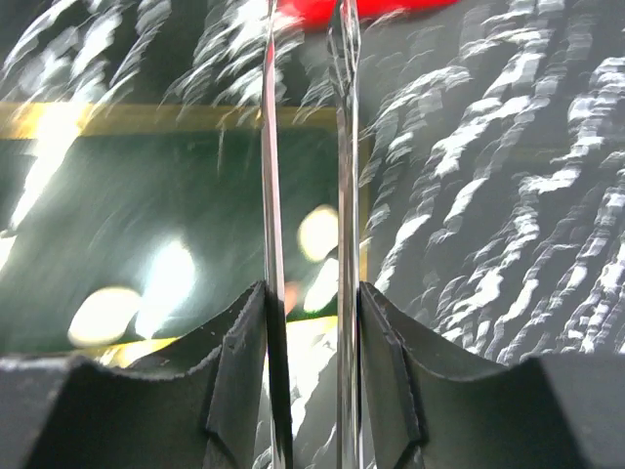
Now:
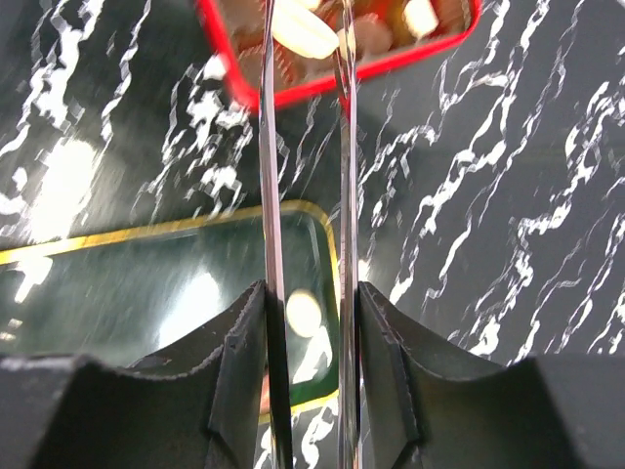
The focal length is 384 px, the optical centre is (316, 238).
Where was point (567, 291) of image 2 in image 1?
[560, 253]
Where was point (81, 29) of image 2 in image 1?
out of view
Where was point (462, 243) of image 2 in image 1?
[468, 192]
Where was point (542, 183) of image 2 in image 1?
[544, 145]
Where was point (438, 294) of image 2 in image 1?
[442, 239]
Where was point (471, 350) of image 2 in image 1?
[466, 300]
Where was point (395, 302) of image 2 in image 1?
[400, 241]
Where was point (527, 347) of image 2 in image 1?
[518, 305]
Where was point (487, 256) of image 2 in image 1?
[490, 208]
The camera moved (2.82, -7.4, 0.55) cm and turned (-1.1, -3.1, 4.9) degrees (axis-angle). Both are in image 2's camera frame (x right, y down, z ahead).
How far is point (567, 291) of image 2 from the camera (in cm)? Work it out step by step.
Match in image 1: (560, 253)
Lens distortion: small
With the camera's turn undone = (560, 253) rotated by (1.1, 3.1, -4.9) degrees = (590, 223)
Parallax in y = 223 - 291 = -68 px
Pixels from centre = 223 - 238 = -15 px
Depth = (focal length * move down - pixels from centre * move ahead) / parallax = (384 * (-7.4) - (-15) * 0.55) / (-68) = (-2841.6 - (-8.25)) / (-68) = -2833.35 / (-68) = 41.7 cm
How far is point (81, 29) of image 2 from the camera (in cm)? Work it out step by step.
Match in image 1: out of view, so can't triangulate
Estimated depth ~ 26.1 cm
